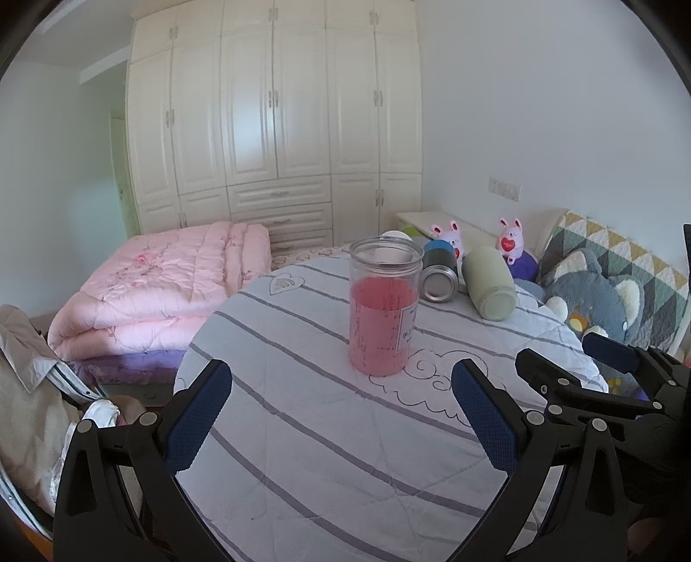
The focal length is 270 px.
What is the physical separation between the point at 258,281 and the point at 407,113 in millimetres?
2043

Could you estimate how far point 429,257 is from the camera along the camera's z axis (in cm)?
39.7

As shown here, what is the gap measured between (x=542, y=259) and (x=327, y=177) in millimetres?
1582

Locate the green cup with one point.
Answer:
(490, 283)

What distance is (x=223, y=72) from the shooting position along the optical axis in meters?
1.325

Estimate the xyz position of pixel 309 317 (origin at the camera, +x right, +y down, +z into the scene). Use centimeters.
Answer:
(-4.1, 4.4, 36.2)

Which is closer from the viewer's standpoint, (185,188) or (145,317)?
(145,317)

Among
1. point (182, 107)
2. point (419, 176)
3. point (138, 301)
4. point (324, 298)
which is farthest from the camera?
point (419, 176)

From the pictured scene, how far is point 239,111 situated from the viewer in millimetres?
1521

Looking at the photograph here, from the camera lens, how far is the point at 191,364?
28.0 centimetres

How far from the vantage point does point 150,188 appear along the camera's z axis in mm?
1577

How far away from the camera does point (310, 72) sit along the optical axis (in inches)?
58.73

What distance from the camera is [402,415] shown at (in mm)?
220

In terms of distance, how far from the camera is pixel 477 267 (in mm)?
358

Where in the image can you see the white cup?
[395,236]

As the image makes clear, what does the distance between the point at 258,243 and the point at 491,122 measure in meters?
1.504

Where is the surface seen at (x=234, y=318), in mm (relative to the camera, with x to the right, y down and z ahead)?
(-151, 48, 360)

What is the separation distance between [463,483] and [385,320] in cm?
16.1

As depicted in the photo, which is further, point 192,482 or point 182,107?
point 182,107

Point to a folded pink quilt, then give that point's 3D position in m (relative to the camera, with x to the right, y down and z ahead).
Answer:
[164, 281], at (-0.626, -0.012, 0.805)
